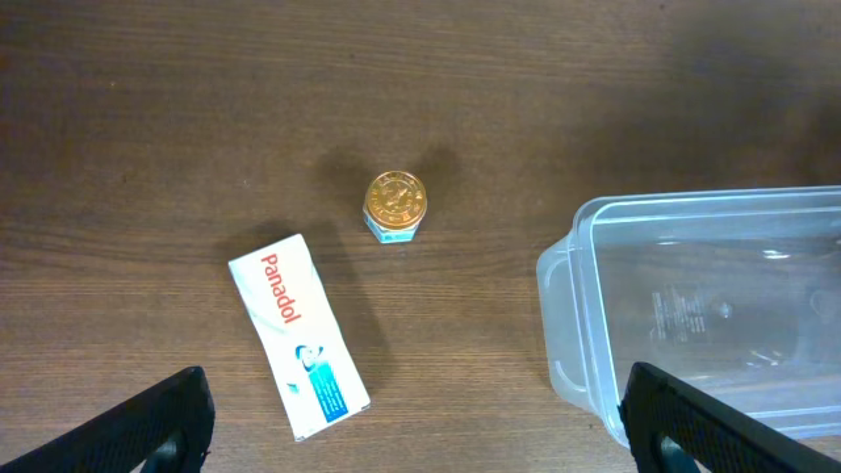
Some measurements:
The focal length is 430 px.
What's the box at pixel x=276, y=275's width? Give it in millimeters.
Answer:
Maybe 46 millimeters.
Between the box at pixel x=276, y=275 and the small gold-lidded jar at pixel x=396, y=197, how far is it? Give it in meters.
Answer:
0.092 meters or so.
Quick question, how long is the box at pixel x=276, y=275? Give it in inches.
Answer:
close to 4.7 inches
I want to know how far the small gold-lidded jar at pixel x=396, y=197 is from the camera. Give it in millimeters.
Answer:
That's 275 millimeters.
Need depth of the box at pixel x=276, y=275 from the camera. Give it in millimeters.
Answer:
It's roughly 277 millimeters from the lens.
